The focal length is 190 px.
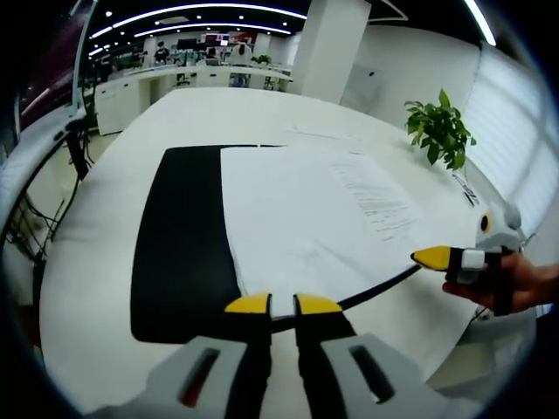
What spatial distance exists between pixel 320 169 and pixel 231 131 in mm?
222

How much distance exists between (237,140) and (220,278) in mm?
291

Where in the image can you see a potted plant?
(441, 131)

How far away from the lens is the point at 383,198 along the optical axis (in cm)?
30.7

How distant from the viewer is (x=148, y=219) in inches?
7.25

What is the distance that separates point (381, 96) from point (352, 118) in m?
2.339

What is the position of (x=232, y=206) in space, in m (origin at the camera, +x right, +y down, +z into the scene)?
(-0.062, -0.004, 0.228)

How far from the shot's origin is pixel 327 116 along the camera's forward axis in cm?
67.5

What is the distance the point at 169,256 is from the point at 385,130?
113.3 centimetres

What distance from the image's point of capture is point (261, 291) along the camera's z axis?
159mm

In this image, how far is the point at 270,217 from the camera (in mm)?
225

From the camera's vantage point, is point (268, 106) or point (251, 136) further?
point (268, 106)

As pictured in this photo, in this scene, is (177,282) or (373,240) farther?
(373,240)

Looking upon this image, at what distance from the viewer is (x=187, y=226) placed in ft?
0.634

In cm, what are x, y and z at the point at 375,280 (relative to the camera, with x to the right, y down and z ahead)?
(10.9, 8.3, 18.3)

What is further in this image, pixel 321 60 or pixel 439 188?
pixel 321 60

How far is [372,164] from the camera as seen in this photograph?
0.409 meters

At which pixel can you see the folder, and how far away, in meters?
[182,244], 0.176 meters

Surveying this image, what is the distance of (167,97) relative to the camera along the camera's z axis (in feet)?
1.869
